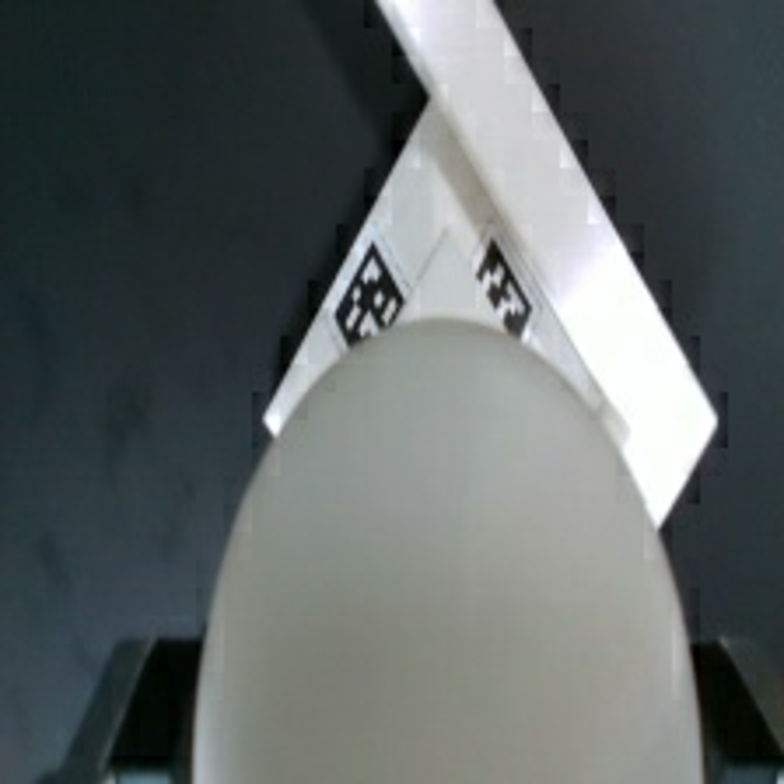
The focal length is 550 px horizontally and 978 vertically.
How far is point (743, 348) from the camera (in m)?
0.203
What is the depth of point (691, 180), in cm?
19.7
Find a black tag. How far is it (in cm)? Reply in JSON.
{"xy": [372, 299], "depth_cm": 18.3}
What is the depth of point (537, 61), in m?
0.192
